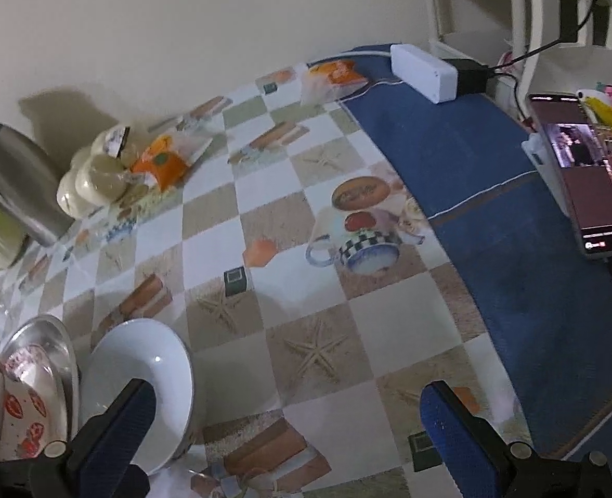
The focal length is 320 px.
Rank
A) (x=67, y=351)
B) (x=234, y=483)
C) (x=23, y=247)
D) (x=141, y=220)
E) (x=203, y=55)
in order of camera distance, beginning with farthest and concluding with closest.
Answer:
(x=23, y=247)
(x=203, y=55)
(x=141, y=220)
(x=67, y=351)
(x=234, y=483)

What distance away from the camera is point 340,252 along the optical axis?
259 millimetres

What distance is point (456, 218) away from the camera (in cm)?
25.1

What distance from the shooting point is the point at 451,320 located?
20.5 centimetres

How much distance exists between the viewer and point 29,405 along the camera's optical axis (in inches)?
6.78

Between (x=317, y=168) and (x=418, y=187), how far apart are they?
0.104 meters

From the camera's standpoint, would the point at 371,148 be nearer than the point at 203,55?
Yes

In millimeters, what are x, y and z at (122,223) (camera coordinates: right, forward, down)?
(-239, 372, -40)

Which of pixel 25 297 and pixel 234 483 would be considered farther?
pixel 25 297

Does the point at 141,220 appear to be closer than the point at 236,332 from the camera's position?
No

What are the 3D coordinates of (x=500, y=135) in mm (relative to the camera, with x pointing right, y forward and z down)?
(220, 297, -134)

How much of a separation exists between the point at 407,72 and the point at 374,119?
0.357 ft

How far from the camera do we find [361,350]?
0.211 metres

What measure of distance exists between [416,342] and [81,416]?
0.254 metres

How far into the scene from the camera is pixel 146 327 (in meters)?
0.205

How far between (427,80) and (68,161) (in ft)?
2.007

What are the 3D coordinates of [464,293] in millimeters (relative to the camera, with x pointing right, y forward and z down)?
(117, 213, 29)

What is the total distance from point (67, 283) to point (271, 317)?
31.1 centimetres

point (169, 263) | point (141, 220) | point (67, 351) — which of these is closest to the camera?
point (67, 351)

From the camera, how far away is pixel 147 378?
0.218 metres

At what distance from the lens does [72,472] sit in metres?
0.048

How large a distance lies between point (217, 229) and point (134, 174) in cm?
20.3

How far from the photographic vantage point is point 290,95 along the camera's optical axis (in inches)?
17.11
